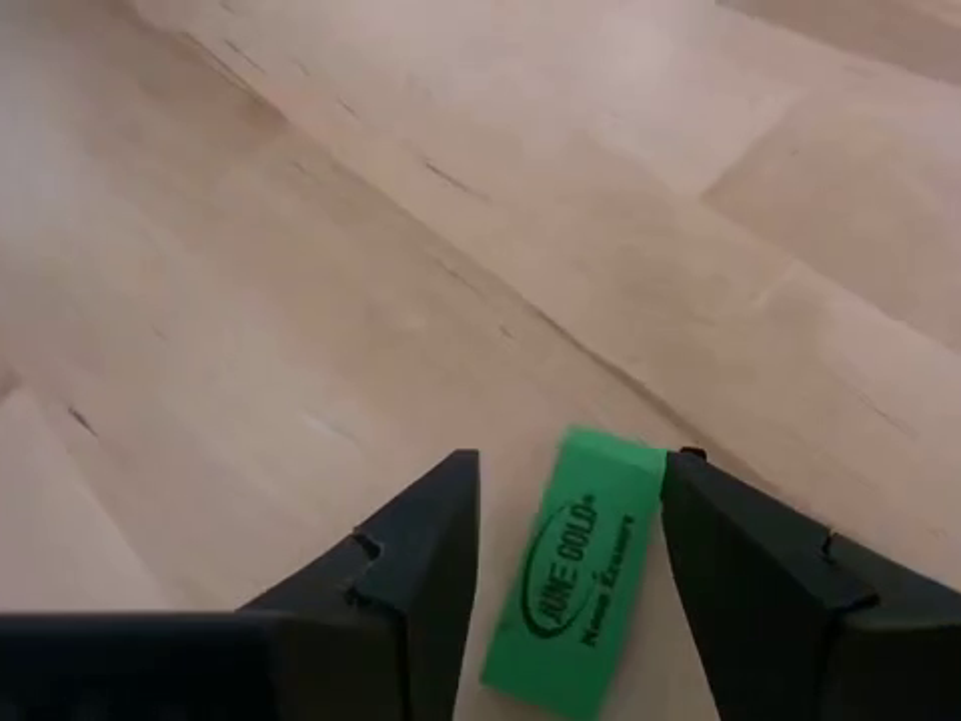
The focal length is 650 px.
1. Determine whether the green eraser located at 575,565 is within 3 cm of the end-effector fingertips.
Yes.
